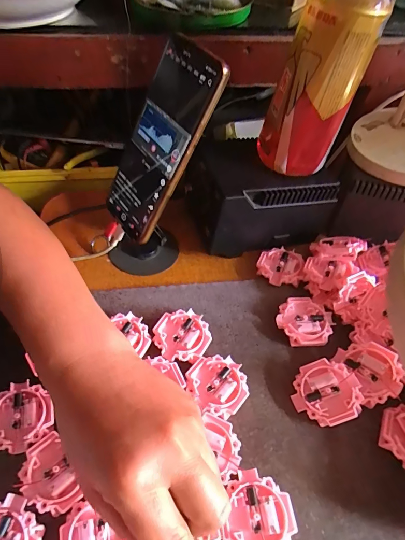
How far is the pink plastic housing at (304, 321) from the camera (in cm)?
33.6
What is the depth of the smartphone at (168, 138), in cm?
30.2
